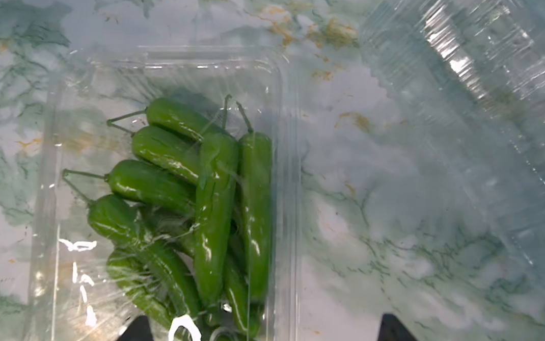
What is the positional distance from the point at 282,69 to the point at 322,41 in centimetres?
3.3

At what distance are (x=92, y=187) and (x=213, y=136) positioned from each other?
0.10 meters

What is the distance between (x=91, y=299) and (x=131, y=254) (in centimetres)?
5.4

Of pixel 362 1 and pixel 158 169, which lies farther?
pixel 362 1

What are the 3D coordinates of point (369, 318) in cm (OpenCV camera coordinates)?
(5.8, 8.3, 22.0)

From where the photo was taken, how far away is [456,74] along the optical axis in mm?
233

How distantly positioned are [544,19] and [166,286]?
0.29 meters

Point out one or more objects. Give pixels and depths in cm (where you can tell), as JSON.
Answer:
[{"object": "clear container", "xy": [65, 289]}, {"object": "empty ribbed container", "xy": [514, 104], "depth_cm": 23.1}]

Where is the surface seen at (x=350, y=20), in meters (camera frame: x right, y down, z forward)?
(0.055, -0.100, 0.238)

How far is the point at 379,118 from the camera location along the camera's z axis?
0.758 feet

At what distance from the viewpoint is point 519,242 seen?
223 mm

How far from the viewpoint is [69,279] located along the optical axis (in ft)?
0.73

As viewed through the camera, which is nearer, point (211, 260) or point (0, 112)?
point (211, 260)

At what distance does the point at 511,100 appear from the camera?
23.1 cm

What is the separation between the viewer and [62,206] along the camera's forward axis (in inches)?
8.99

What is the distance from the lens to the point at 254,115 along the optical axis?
233mm

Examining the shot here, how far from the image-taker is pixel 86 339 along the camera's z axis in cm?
22.0

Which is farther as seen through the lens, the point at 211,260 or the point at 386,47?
the point at 386,47
